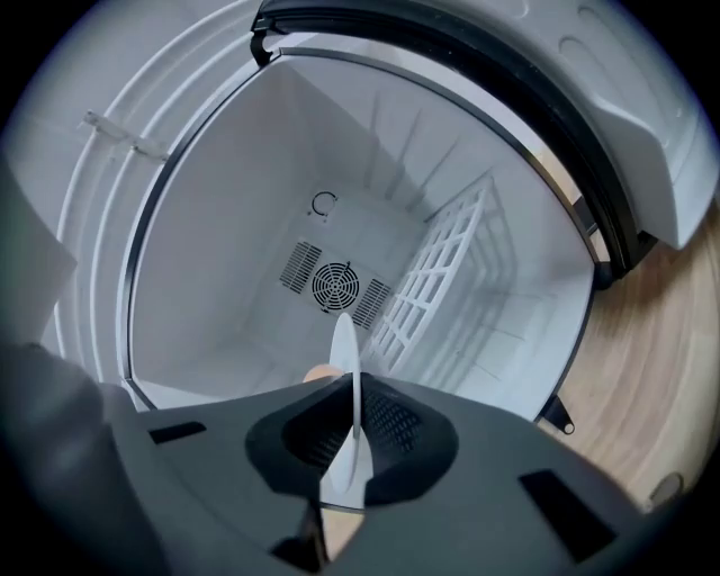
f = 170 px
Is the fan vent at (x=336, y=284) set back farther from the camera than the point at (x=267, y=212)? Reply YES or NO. YES.
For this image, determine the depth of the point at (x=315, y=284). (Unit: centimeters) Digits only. 29.2
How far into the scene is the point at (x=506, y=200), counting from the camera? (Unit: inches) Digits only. 5.3
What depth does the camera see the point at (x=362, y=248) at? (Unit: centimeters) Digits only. 29.2
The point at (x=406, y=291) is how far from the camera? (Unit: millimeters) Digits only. 202
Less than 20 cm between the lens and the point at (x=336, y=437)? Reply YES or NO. YES.
